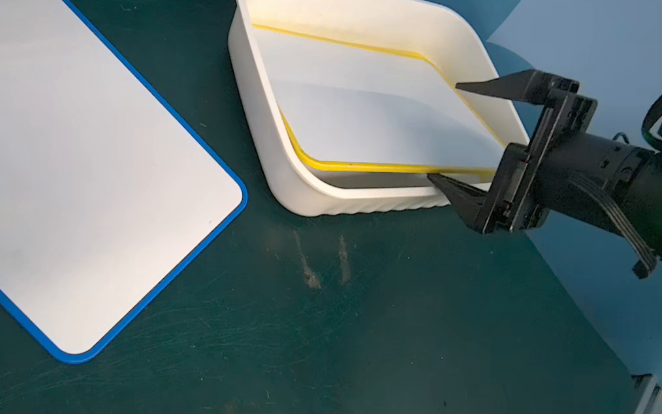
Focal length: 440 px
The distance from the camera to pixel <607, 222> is 323 mm.
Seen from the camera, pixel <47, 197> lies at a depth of 301 mm.
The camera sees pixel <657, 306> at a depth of 566 mm.
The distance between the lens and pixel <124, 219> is 325 mm.
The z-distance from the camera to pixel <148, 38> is 407 mm.
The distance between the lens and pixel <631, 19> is 514 mm.
